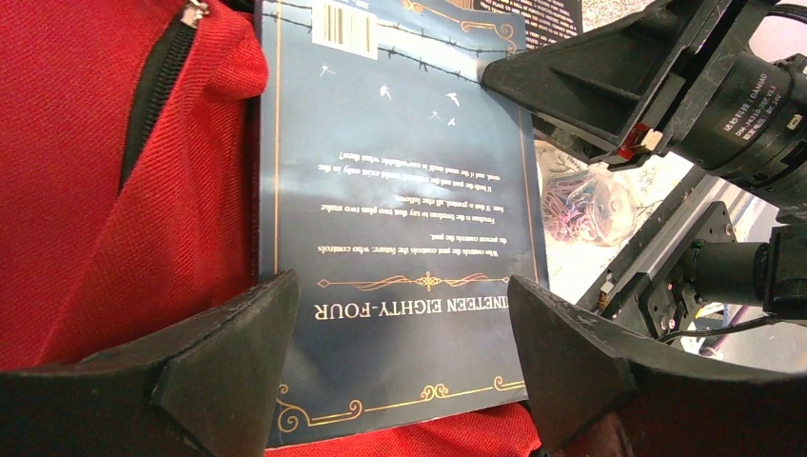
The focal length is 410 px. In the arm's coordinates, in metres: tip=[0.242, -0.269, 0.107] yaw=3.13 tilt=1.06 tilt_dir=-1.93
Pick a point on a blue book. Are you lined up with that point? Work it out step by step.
Blue book: pixel (400, 171)
Going straight down, the gripper lands at: (371, 282)
Gap right in the picture ≈ 0.016 m
Gap up in the picture ≈ 0.049 m
Picture right, in the arm's axes = (cos(yaw), sin(yaw)) = (cos(3.13), sin(3.13)) = (-1.000, 0.012)
Picture up, in the arm's axes = (-sin(yaw), cos(yaw)) = (-0.012, -1.000)
Move = gap right · picture right + gap up · picture up = 0.016 · (-1.000, 0.012) + 0.049 · (-0.012, -1.000) = (-0.017, -0.049) m
New position = tip + move = (0.242, -0.269) + (-0.017, -0.049) = (0.225, -0.318) m
Length of the move = √((-0.017)² + (-0.049)²) = 0.052 m
Lined up (within 0.02 m)? 0.052 ≥ 0.02, so no
